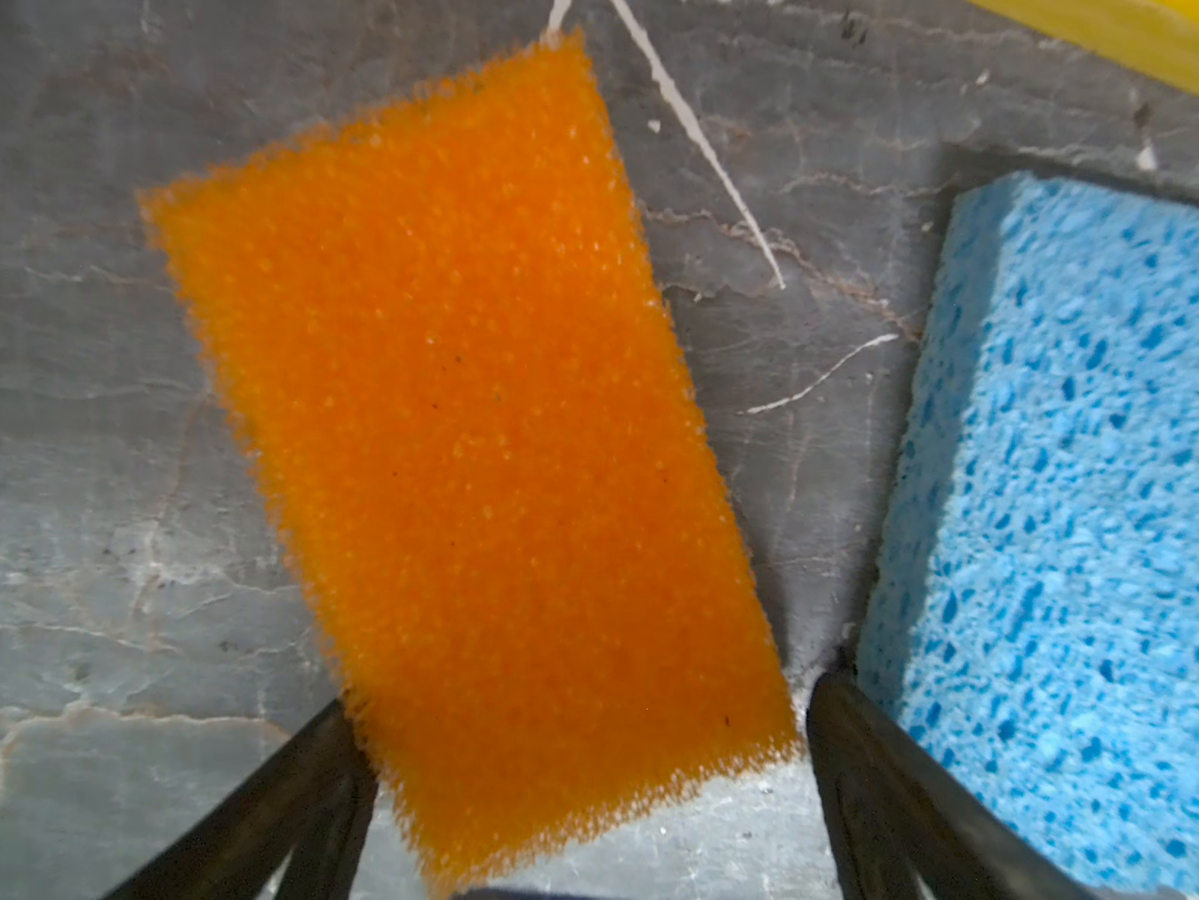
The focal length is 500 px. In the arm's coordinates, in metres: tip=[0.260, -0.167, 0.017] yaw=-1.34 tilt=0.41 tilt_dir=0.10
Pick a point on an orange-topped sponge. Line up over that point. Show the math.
Orange-topped sponge: at (413, 267)
Going straight down, the gripper lands at: (595, 719)
Offset right in the picture ≈ -0.029 m
Offset up in the picture ≈ 0.075 m
Picture right, in the arm's axes = (cos(yaw), sin(yaw)) = (cos(-1.34), sin(-1.34)) = (0.229, -0.973)
Picture up, in the arm's axes = (-sin(yaw), cos(yaw)) = (0.973, 0.229)
Move = offset right × picture right + offset up × picture up = -0.029 × (0.229, -0.973) + 0.075 × (0.973, 0.229) = (0.066, 0.045) m
Target = tip + move = (0.260, -0.167) + (0.066, 0.045) = (0.326, -0.122) m
Distance to move = √(0.066² + 0.045²) = 0.080 m
Already lined up (within 0.02 m)? 0.080 ≥ 0.02, so no
